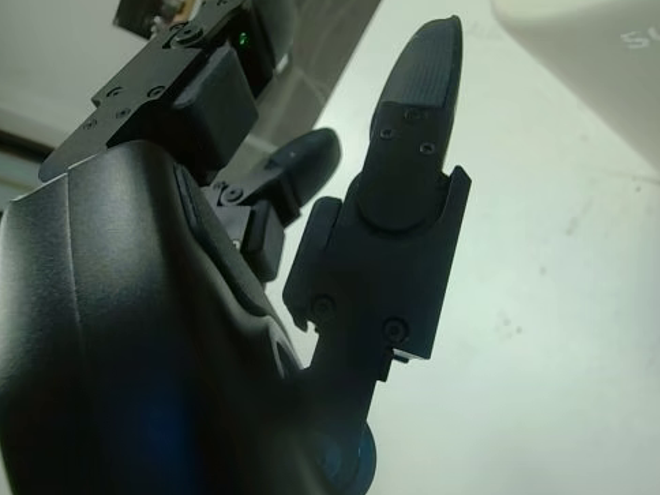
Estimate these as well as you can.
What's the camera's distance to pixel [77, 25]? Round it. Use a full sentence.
Pixel [77, 25] sits 154 centimeters from the camera.
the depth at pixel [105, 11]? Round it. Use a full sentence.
The depth of pixel [105, 11] is 153 centimeters.
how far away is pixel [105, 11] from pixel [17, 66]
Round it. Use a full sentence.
Measured in 3D, the distance from pixel [17, 66] to pixel [105, 11] is 45 centimeters.
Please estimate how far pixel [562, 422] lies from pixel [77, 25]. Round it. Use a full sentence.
The estimated distance from pixel [77, 25] to pixel [562, 422] is 201 centimeters.
